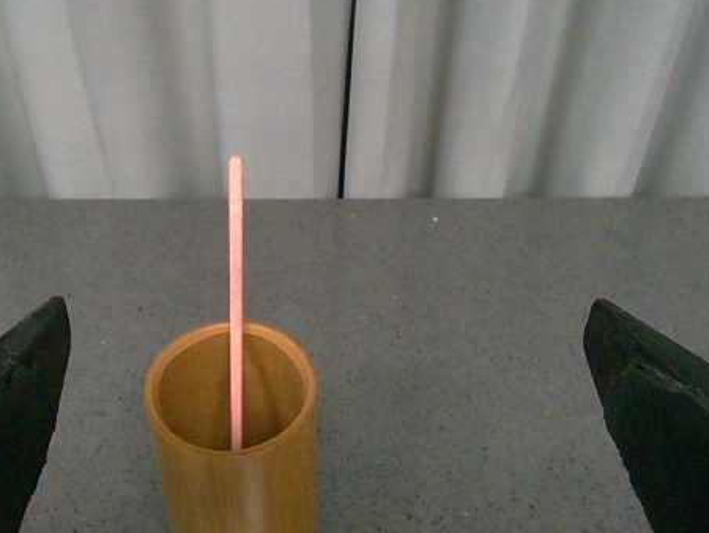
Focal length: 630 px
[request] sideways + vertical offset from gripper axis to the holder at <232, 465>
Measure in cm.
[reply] left by 2.1cm, down by 16.2cm
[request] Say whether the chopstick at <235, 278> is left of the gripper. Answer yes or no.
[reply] yes
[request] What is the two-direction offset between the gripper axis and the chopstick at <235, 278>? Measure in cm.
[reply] left by 2.3cm, down by 13.1cm
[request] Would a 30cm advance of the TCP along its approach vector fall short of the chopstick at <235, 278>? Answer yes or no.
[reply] no
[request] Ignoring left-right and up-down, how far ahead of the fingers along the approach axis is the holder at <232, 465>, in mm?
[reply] 87mm
